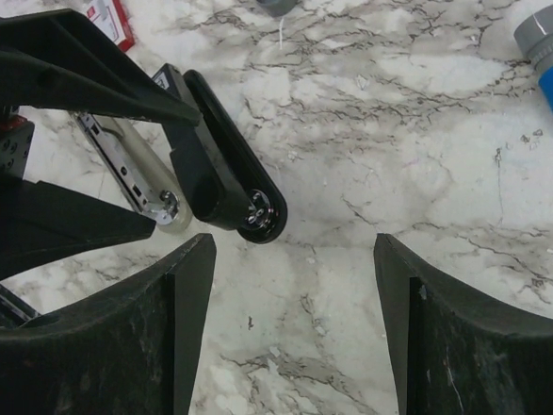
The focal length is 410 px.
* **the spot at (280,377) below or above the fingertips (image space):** below
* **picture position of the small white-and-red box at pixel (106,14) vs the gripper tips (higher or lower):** higher
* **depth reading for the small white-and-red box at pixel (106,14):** 38 cm
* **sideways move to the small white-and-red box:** 19 cm to the left
